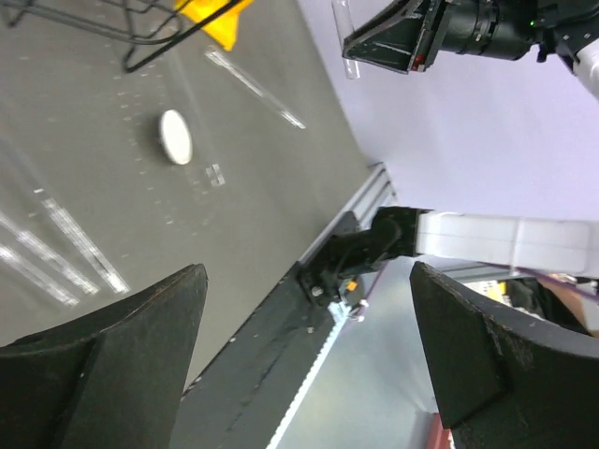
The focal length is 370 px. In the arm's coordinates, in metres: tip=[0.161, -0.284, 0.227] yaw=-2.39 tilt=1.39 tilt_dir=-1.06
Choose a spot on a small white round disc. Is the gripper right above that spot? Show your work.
Small white round disc: at (175, 136)
Going straight down, the gripper lands at: (84, 319)
Offset right in the image ≈ 0.035 m
Offset up in the image ≈ 0.177 m
Image right, in the arm's axes = (cos(yaw), sin(yaw)) = (cos(-2.39), sin(-2.39)) = (-0.731, -0.683)
Image up, in the arm's axes = (-sin(yaw), cos(yaw)) = (0.683, -0.731)
Move = offset right * image right + offset up * image up = 0.035 * (-0.731, -0.683) + 0.177 * (0.683, -0.731) = (0.095, -0.153) m
New position = tip + move = (0.161, -0.284) + (0.095, -0.153) = (0.256, -0.437) m
Length of the move = sqrt(0.095^2 + (-0.153)^2) = 0.180 m
Lined up (within 0.02 m)? 0.180 >= 0.02, so no
